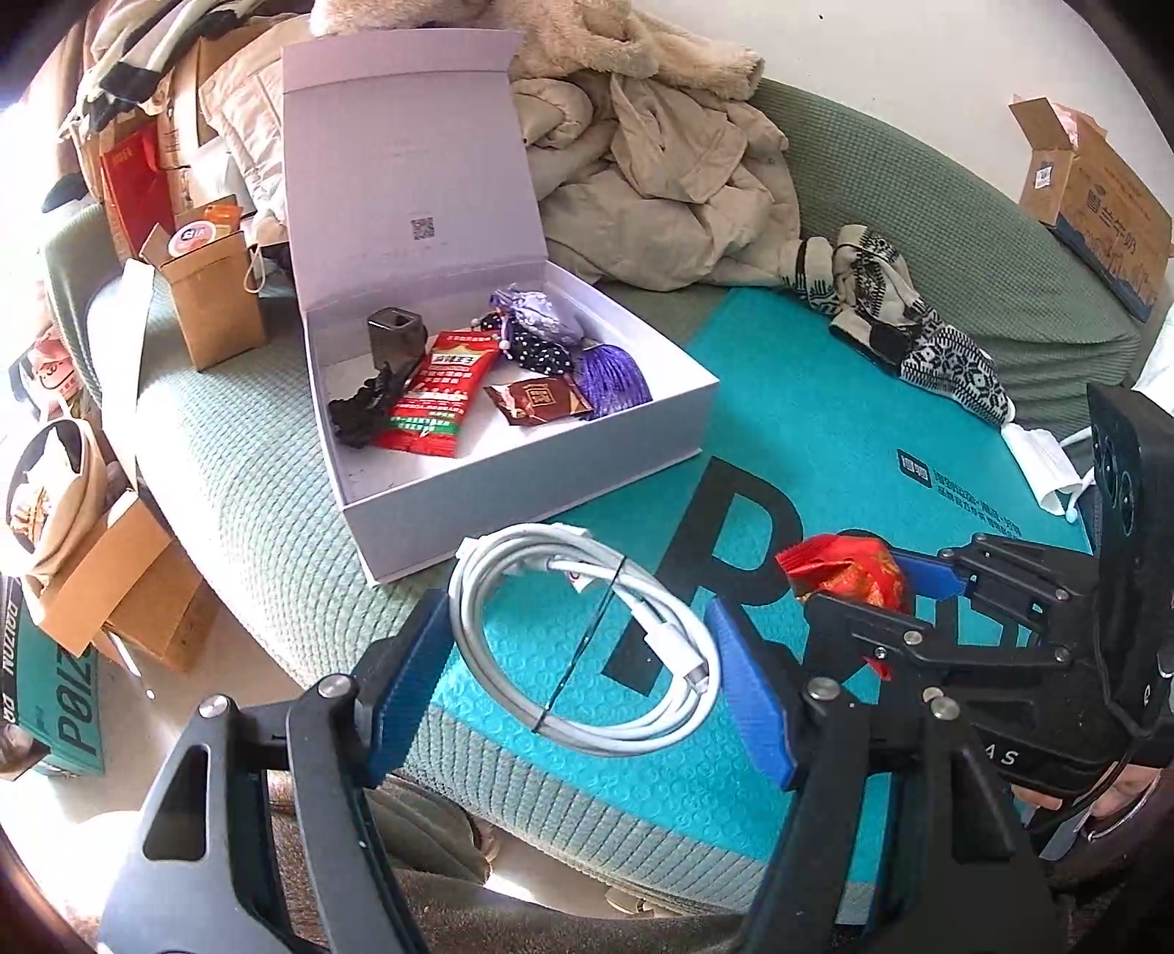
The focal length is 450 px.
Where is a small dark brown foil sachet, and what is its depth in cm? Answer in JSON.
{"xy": [527, 402], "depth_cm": 36.4}
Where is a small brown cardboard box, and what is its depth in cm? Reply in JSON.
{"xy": [218, 312], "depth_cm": 35.5}
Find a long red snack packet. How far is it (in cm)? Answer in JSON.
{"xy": [425, 419], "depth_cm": 33.7}
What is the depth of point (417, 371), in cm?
38.0
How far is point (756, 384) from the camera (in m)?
0.462
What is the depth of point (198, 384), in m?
0.363
